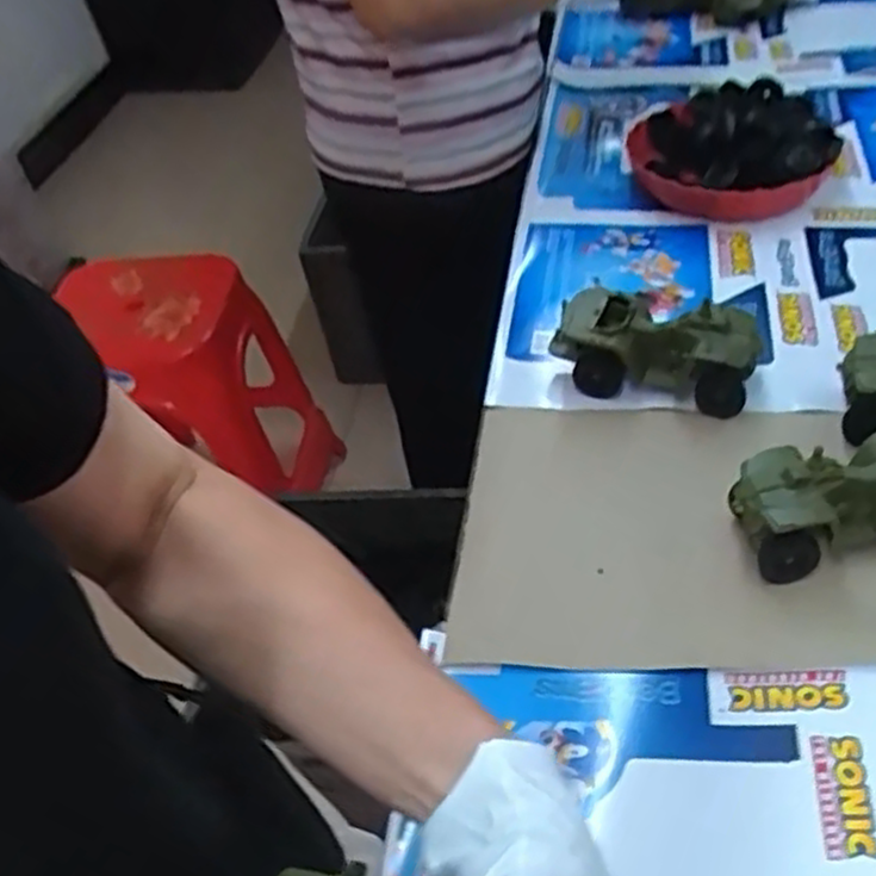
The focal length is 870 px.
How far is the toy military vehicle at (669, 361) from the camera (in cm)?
78.5
